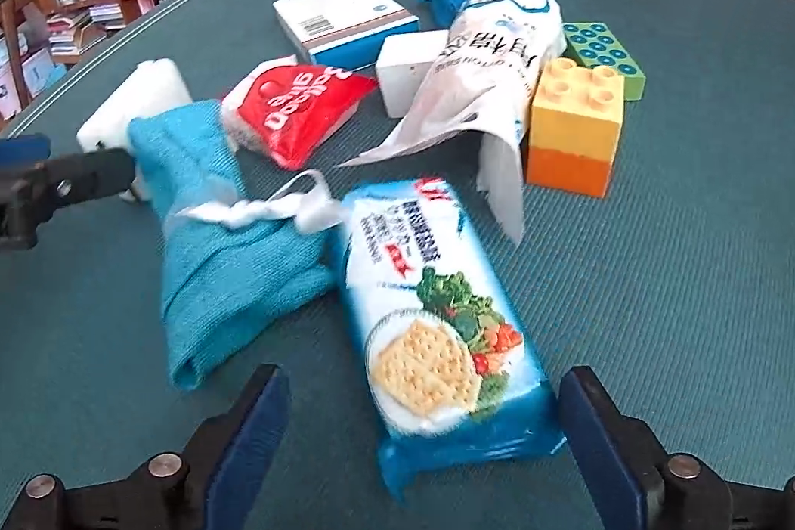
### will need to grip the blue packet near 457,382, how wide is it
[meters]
0.041 meters

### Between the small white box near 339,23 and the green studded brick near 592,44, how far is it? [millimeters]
140 millimeters

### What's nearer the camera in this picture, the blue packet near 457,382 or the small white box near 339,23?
the blue packet

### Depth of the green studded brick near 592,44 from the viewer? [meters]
0.217 meters

